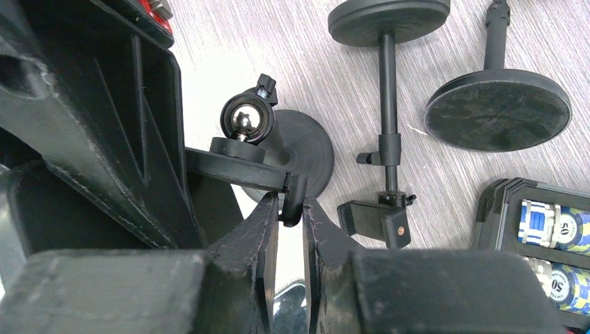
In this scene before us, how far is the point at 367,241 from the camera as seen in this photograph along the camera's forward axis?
33.2 centimetres

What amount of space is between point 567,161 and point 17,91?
1.442 ft

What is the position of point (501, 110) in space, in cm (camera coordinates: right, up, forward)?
(18.1, 5.0, 26.4)

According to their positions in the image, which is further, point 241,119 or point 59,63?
point 241,119

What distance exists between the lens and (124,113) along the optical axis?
0.095 metres

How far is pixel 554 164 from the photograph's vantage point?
325 mm

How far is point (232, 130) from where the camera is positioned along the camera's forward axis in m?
0.148

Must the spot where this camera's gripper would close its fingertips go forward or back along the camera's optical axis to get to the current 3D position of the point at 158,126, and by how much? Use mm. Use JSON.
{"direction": "back", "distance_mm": 34}

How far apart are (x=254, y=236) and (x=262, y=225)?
0.036 ft

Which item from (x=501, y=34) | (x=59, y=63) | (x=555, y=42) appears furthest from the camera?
(x=555, y=42)

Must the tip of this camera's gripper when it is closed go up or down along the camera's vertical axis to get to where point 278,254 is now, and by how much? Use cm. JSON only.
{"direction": "down", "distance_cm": 8.0}

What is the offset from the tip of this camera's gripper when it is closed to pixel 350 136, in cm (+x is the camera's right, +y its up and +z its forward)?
(6.4, 5.3, 19.3)

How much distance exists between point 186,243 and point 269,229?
1.23 inches

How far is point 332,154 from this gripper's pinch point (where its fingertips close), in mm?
190

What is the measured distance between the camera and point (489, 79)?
0.773 feet

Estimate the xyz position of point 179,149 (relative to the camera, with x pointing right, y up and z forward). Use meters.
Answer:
(-0.045, 0.007, 0.117)

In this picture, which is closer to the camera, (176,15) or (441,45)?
(441,45)

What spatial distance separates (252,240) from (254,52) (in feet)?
1.034

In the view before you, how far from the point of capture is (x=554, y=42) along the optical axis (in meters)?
0.335

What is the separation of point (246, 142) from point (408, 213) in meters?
0.245

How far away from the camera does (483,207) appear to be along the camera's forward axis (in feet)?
1.006

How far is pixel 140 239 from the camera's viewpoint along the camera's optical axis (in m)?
0.095

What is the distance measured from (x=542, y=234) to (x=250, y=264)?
0.303m

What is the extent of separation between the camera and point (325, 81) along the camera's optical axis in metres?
0.350

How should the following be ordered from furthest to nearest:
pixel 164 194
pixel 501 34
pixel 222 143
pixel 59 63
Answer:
pixel 501 34
pixel 222 143
pixel 164 194
pixel 59 63

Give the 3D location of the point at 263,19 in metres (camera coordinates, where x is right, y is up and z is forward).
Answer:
(-0.040, 0.178, 0.361)

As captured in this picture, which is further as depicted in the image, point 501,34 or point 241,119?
point 501,34
